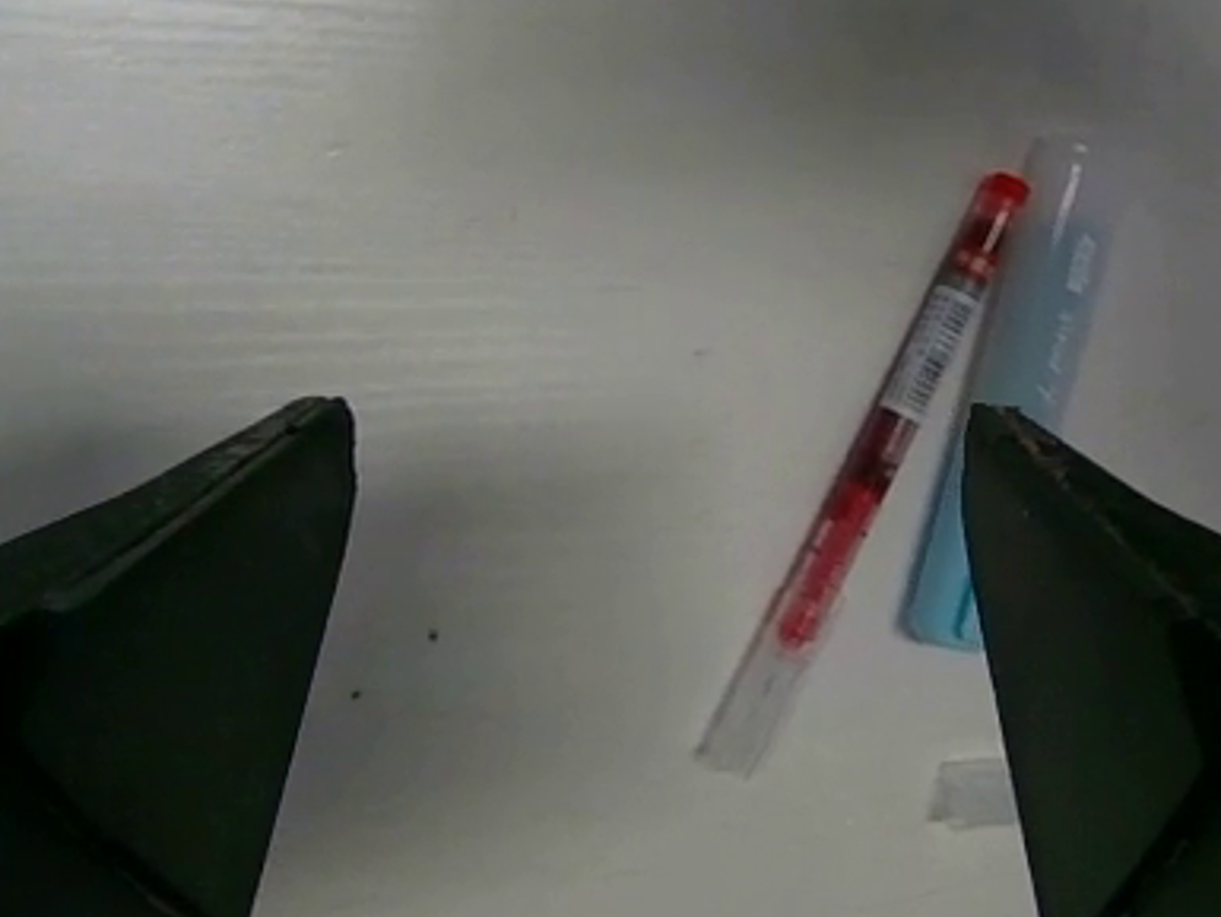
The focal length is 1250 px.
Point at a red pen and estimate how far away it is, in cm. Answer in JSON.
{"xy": [743, 725], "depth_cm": 26.8}
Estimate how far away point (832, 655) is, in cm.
27.6
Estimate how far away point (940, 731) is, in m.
0.293
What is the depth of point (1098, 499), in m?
0.109
